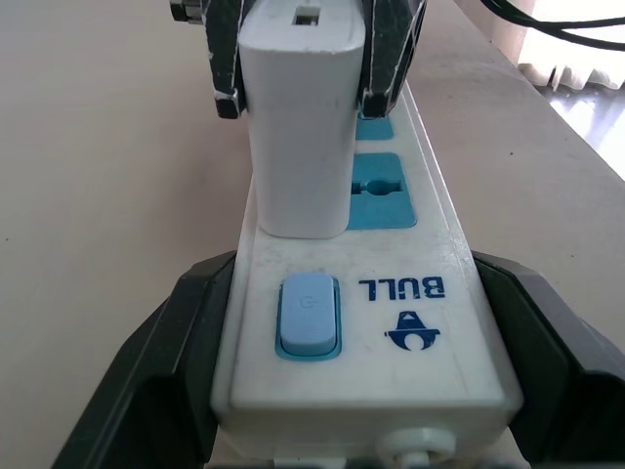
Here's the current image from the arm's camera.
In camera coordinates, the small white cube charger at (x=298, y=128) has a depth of 7.5 cm.
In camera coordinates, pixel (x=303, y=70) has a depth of 6.7 cm.
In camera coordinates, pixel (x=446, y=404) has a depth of 6.7 cm.
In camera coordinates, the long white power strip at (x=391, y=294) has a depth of 8.3 cm.
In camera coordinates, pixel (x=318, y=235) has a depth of 9.6 cm.
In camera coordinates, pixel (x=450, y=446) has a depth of 7.1 cm.
